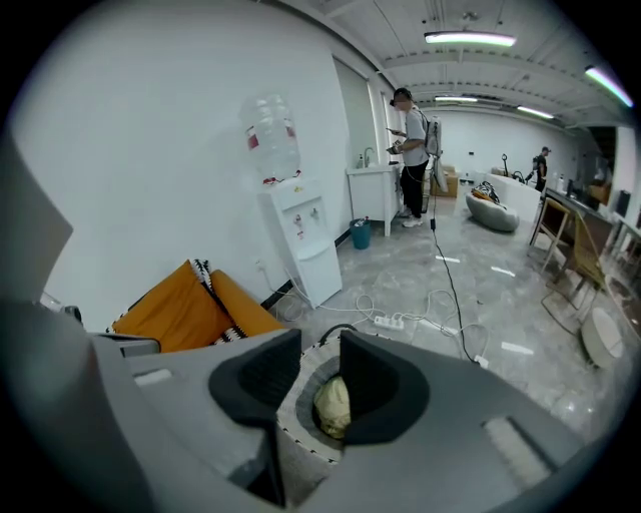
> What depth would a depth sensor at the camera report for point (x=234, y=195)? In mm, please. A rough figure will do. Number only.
786
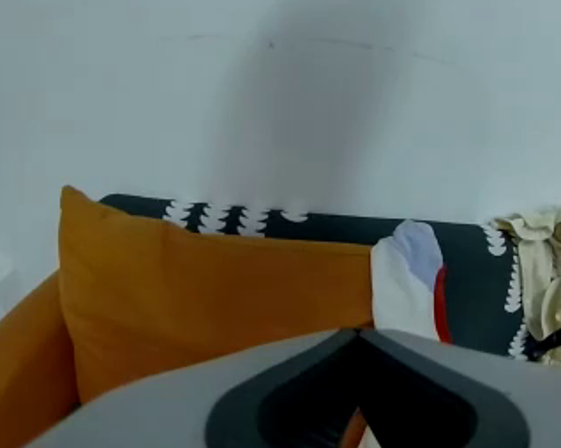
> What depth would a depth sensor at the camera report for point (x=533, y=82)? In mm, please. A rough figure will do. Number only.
317
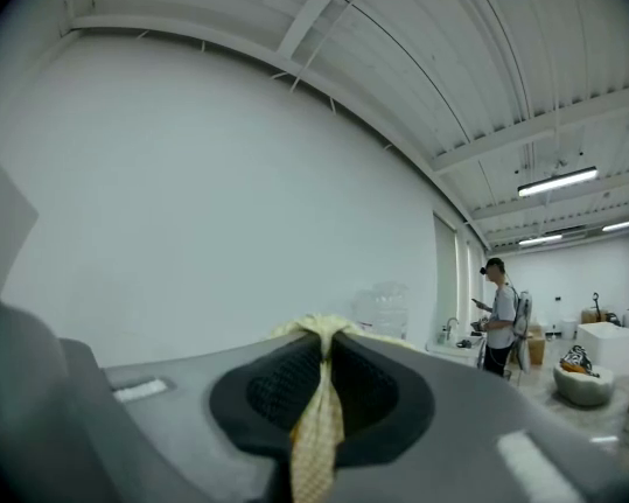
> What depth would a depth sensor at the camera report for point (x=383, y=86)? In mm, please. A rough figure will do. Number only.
1063
